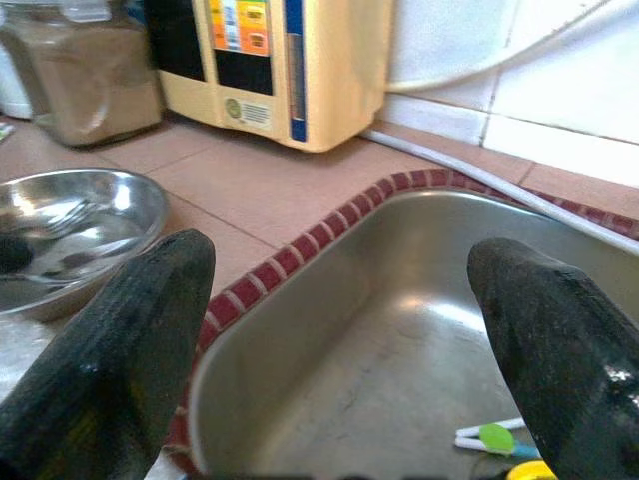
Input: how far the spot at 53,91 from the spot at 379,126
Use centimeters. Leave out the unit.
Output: 32.7
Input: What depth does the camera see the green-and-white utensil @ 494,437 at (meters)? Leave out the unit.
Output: 0.315
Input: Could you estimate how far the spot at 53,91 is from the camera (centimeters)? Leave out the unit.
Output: 36.5
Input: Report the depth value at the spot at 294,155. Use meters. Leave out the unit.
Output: 0.397
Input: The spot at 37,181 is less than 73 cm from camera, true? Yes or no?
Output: Yes.
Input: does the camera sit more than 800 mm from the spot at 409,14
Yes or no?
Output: No.
